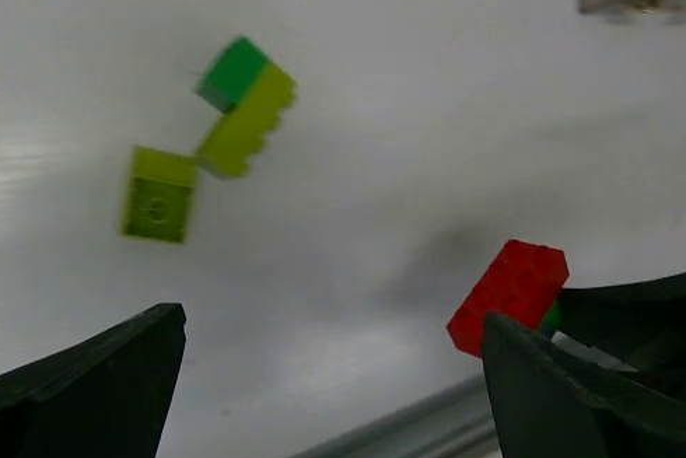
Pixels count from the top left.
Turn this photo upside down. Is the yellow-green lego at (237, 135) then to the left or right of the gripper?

right

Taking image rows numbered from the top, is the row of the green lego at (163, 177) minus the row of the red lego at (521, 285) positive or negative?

negative

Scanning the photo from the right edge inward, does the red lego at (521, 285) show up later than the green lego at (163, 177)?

no

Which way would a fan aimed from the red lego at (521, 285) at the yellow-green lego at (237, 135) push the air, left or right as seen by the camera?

left

